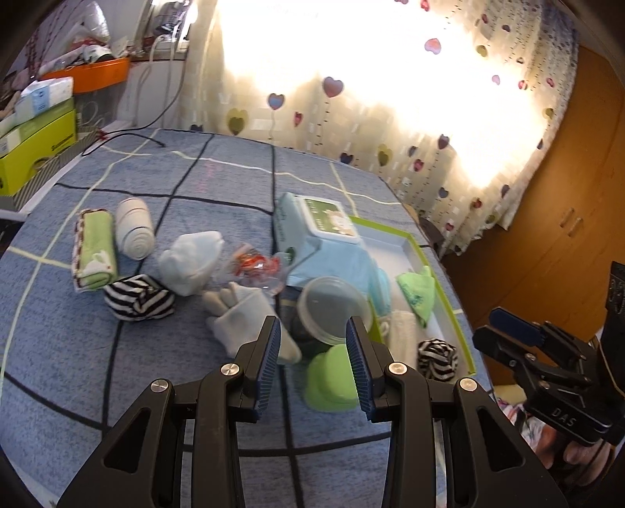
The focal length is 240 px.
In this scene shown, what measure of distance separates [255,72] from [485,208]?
977 mm

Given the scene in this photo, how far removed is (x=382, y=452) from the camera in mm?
176

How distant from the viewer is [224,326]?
184mm

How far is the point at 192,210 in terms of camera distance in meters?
0.311

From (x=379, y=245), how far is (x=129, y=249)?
38.0 cm

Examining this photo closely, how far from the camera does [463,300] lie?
98.2cm

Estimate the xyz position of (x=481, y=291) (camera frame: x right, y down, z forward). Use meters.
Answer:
(0.781, 0.134, 0.896)

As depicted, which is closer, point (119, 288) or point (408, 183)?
point (119, 288)

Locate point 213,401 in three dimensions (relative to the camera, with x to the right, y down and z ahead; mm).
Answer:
(-30, 43, 61)

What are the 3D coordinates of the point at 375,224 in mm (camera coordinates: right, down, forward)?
(112, -66, 404)

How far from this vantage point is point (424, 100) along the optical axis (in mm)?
586

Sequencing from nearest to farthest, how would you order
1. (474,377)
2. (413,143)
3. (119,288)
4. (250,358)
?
(250,358) < (119,288) < (474,377) < (413,143)

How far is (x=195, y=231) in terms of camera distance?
11.51 inches

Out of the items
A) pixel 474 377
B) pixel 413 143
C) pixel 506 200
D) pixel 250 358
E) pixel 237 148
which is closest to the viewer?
pixel 250 358

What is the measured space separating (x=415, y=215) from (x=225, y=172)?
591 mm

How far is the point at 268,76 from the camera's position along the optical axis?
1.537 feet

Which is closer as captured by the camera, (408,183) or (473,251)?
(408,183)

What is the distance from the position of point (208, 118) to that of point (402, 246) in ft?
1.893

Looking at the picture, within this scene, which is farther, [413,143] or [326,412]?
[413,143]

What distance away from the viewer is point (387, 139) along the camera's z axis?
679mm

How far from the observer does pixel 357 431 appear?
188 mm

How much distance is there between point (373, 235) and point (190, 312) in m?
0.322

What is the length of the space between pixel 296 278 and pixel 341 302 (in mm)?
57
